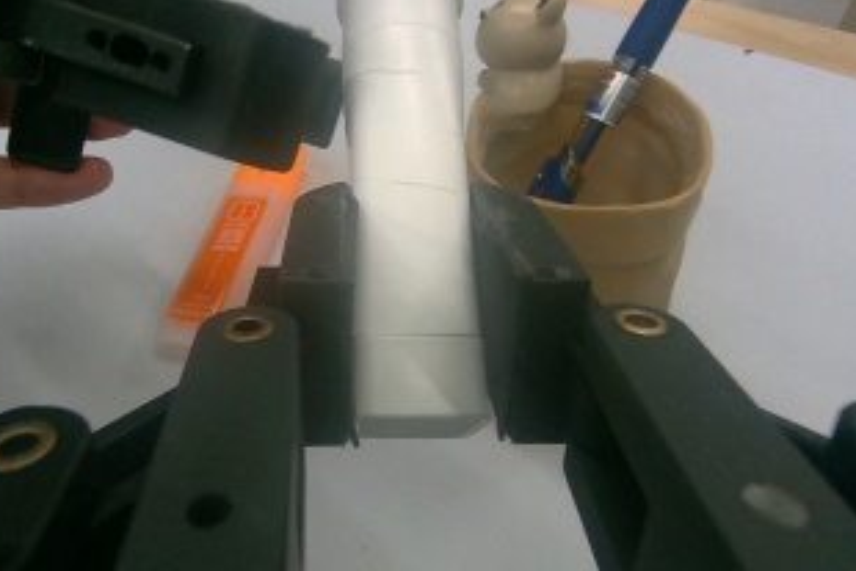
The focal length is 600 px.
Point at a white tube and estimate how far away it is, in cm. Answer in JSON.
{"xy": [421, 398], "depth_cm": 7.6}
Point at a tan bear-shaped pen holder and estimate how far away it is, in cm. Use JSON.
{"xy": [625, 222], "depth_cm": 14.7}
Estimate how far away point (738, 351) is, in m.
0.202
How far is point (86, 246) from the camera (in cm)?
26.3
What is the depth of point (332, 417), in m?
0.070
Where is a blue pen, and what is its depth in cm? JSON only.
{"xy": [556, 183], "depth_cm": 18.6}
